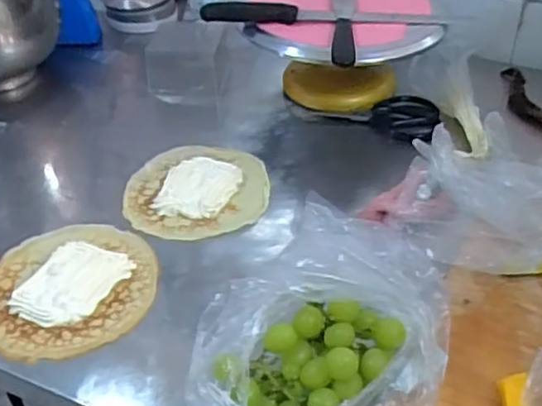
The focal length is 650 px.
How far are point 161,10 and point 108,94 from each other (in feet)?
0.560

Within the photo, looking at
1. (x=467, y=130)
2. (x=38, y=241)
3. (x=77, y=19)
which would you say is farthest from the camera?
(x=77, y=19)

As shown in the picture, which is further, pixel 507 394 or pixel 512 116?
pixel 512 116

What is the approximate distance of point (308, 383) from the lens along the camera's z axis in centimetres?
53.8

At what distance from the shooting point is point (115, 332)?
638 millimetres

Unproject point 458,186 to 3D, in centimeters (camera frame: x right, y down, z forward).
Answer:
(19.5, -1.7, 66.7)

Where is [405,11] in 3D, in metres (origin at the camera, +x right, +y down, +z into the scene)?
(0.185, -0.260, 0.878)

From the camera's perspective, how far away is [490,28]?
97.7cm

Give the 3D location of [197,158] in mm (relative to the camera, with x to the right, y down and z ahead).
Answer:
(-91, -56, 833)

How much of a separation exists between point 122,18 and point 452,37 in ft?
1.786

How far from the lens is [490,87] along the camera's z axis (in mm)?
996

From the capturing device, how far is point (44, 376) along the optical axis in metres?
0.596

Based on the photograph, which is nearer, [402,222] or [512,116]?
[402,222]

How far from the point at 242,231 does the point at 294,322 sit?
20.6cm

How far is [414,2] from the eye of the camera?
0.875 meters

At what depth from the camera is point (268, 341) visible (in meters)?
0.560

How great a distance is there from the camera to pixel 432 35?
33.31 inches

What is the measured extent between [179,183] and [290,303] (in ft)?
0.947

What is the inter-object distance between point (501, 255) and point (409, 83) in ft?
1.361

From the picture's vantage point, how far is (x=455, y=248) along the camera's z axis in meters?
0.673

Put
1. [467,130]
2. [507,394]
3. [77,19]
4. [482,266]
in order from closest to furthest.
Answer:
[507,394], [482,266], [467,130], [77,19]

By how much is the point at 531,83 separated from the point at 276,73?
1.261 ft

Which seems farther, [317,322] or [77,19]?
[77,19]
